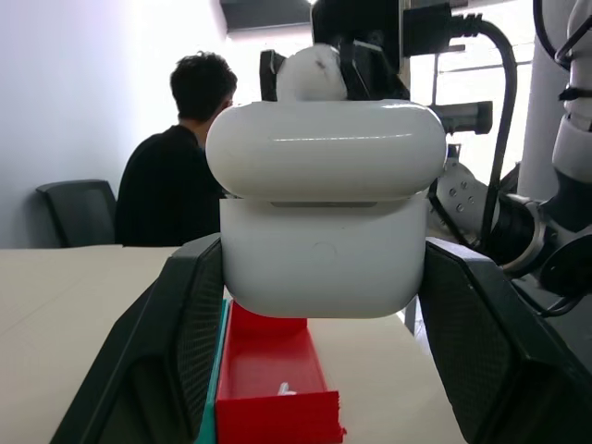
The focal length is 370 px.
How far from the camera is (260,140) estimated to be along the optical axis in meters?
0.073

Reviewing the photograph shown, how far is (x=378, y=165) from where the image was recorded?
0.073m

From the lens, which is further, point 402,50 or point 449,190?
point 449,190

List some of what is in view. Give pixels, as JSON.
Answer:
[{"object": "seated person", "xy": [176, 175]}, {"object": "red tray", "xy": [275, 385]}]

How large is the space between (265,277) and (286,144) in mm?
31

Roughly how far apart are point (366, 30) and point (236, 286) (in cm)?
14.9

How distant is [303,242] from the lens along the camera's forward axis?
8.4 cm

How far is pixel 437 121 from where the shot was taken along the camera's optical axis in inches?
2.99

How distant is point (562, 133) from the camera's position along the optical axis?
283 millimetres

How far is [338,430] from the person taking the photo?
0.218 m

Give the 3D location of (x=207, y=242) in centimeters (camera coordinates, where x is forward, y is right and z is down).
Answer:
(8.9, -2.1, 0.5)

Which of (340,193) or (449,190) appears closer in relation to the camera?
(340,193)

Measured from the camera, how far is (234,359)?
32.8cm

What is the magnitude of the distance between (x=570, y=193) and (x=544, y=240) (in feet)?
0.133

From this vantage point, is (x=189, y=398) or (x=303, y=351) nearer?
(x=189, y=398)

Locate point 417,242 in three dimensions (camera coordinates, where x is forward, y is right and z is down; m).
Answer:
(0.085, 0.028, 0.005)

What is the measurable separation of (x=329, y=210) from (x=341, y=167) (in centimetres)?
1.3

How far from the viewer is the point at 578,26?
252 mm
